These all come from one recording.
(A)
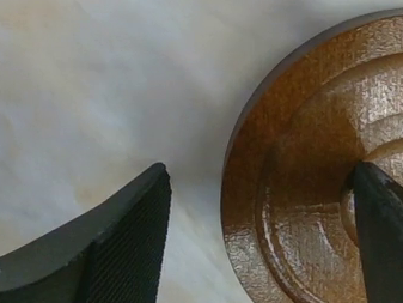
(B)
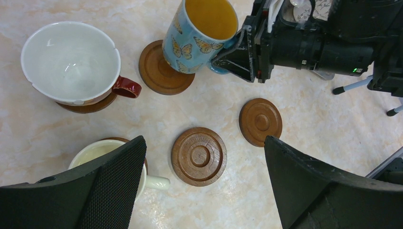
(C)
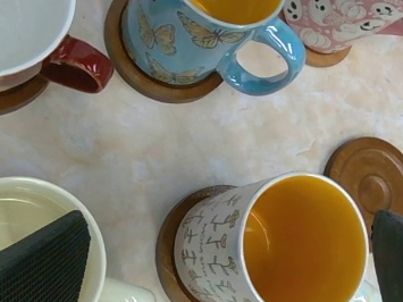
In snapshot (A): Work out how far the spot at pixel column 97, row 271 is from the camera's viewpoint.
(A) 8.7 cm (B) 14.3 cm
(A) 8.7 cm
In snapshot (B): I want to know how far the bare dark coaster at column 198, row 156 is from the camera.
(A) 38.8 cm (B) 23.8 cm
(A) 38.8 cm
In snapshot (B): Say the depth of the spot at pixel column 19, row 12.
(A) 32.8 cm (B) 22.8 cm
(A) 32.8 cm
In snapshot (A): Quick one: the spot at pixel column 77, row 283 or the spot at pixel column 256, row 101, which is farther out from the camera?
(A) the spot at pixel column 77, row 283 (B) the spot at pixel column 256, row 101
(B) the spot at pixel column 256, row 101
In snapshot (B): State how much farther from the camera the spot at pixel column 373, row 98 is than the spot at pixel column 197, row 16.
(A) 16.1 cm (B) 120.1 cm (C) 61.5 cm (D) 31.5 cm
(D) 31.5 cm
